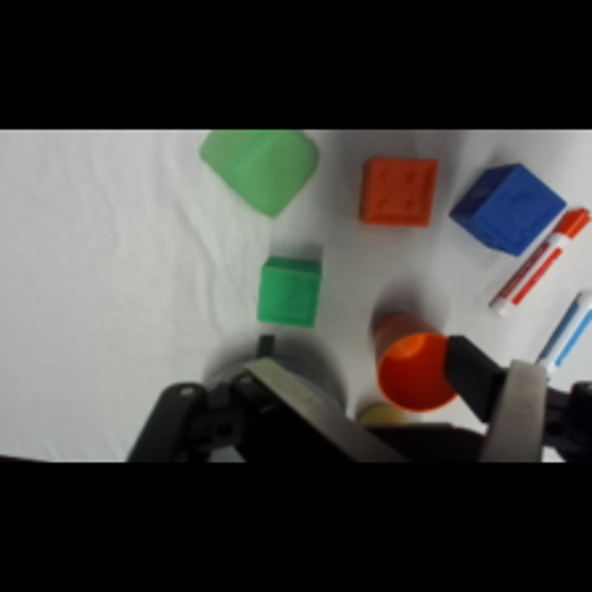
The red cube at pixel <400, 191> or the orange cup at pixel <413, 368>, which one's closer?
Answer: The red cube
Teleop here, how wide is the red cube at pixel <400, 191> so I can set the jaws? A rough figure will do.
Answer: Around 58 mm
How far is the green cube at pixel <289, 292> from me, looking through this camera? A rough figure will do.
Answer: Around 303 mm
